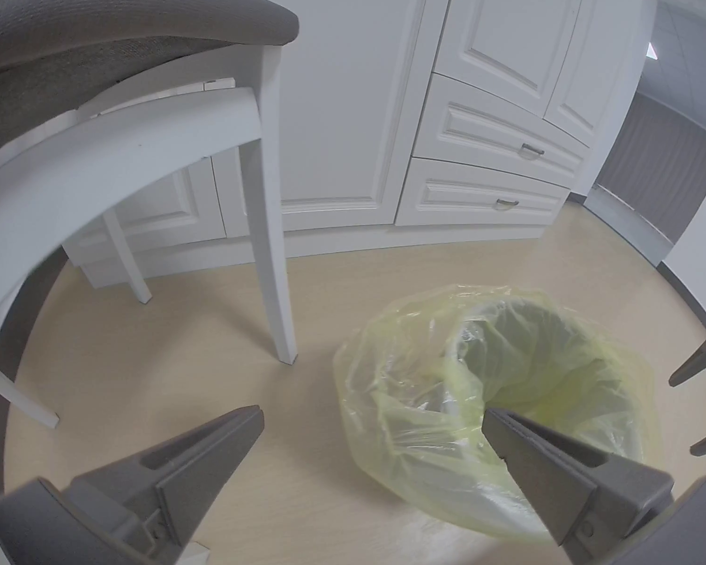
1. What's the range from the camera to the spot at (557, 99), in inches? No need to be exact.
The spot at (557, 99) sits about 17 inches away.
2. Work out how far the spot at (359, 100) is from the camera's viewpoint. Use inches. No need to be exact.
15 inches or so.
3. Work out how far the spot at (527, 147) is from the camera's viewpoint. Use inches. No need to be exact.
Close to 21 inches.
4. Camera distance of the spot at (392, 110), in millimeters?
Its depth is about 413 millimeters.
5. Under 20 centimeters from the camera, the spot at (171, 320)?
no
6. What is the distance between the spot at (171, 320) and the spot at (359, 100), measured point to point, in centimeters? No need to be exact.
Around 56 centimeters.
